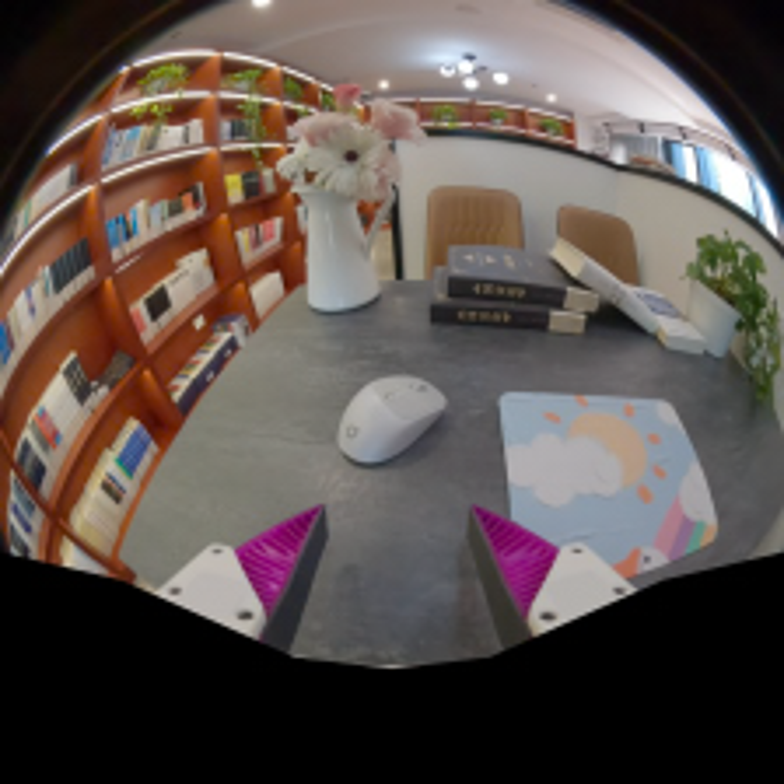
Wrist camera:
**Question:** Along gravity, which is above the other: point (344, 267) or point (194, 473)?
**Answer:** point (344, 267)

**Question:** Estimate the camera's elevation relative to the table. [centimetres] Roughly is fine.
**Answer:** approx. 22 cm

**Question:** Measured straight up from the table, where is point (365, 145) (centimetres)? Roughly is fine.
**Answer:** approx. 26 cm

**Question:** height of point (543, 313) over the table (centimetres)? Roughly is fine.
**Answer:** approx. 3 cm

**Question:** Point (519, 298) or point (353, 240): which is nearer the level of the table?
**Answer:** point (519, 298)

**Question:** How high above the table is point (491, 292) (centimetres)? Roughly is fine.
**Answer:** approx. 5 cm

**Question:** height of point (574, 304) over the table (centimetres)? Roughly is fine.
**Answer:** approx. 4 cm

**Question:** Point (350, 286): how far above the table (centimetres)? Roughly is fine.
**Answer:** approx. 4 cm

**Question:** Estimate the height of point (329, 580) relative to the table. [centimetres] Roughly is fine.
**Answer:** approx. 0 cm

